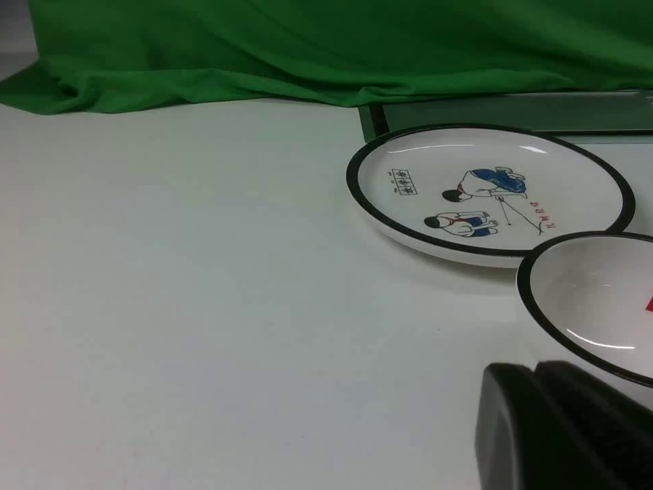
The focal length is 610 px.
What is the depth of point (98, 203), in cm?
46.9
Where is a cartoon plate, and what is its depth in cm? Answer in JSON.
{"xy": [470, 189], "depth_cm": 46.2}
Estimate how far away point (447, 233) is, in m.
0.416
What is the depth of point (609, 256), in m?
0.325
